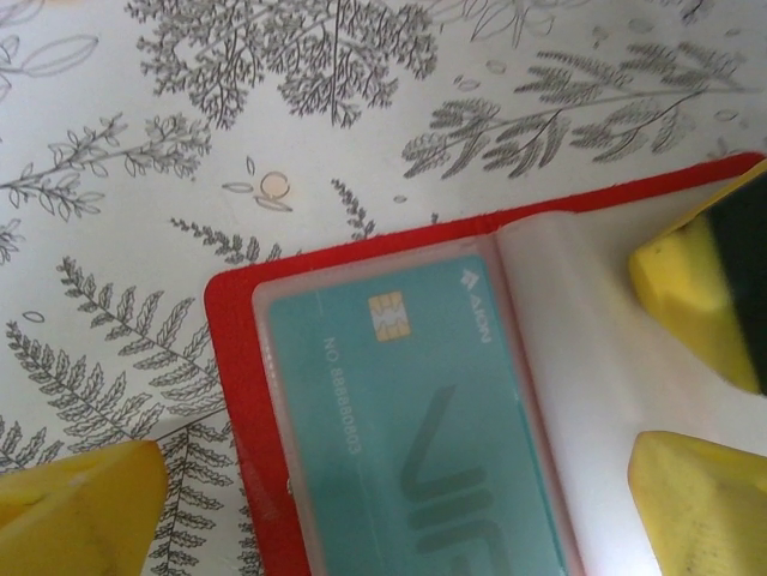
Laterally, the card holder at (234, 361) lies away from the gripper tips by 3.9 centimetres left.
Along the camera's viewing axis, the card holder at (234, 361) is 11.2 centimetres out.
